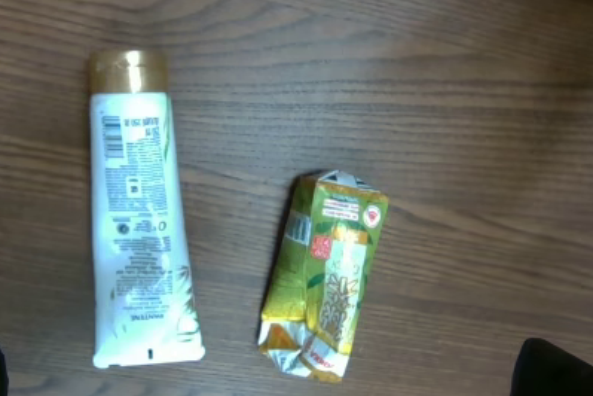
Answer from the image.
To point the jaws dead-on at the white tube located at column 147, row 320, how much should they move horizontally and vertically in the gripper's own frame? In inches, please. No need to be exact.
3 in left, then 6 in down

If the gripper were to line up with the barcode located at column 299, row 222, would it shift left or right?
right

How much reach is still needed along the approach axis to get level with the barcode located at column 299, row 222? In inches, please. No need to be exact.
8 in

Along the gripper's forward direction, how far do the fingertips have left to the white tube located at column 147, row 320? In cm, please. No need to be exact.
18 cm

